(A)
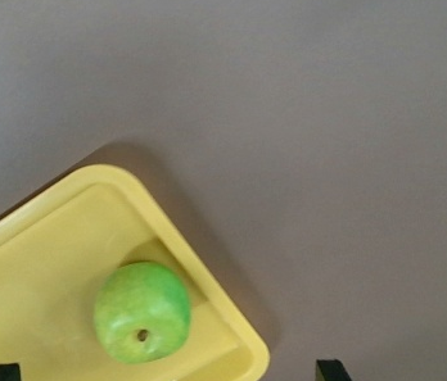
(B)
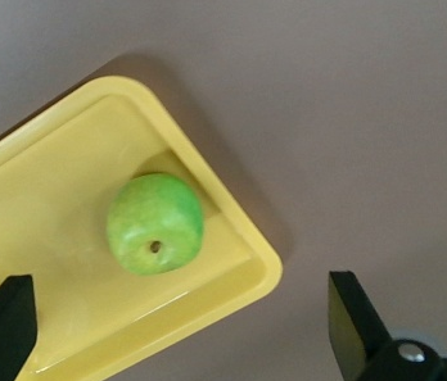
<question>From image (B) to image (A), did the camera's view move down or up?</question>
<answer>up</answer>
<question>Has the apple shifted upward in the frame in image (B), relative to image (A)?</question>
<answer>yes</answer>
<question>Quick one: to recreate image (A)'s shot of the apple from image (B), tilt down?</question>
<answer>no</answer>
